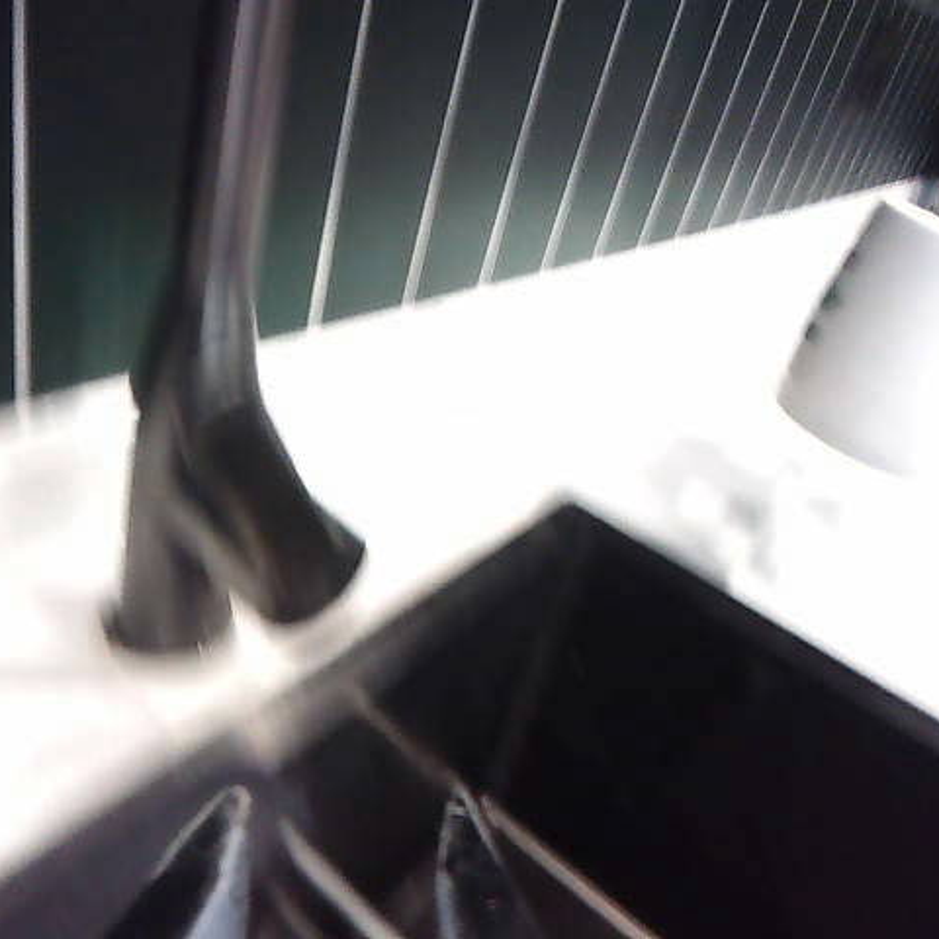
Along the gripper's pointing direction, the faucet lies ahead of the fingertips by 16.4 cm.
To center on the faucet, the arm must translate left.
